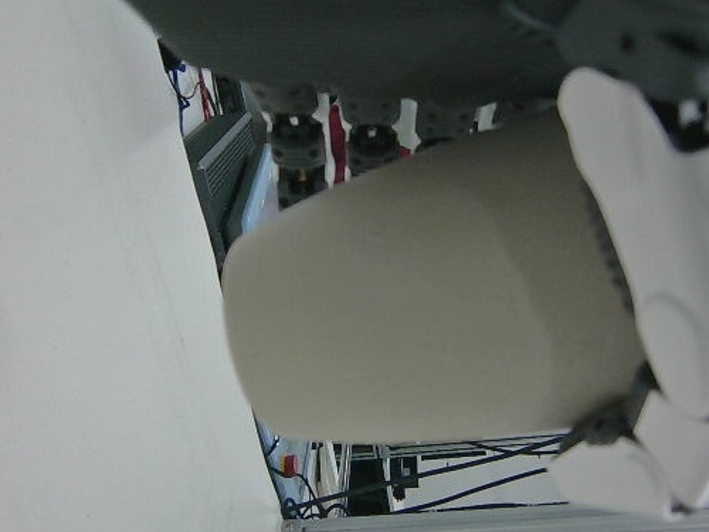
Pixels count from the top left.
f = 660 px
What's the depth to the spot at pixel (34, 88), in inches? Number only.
14.2

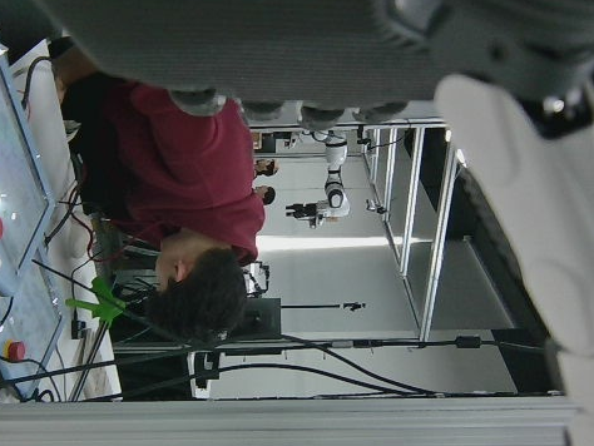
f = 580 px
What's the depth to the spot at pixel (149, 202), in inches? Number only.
44.7

